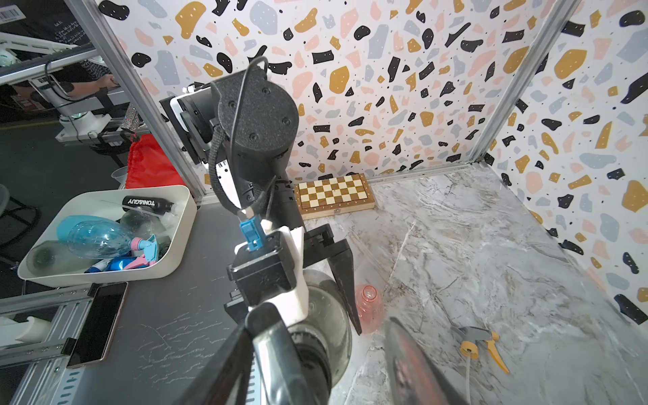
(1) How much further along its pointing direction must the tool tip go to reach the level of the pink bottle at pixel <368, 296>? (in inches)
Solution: 9.7
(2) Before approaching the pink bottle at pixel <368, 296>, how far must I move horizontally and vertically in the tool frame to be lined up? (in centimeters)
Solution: right 8.9; down 25.2
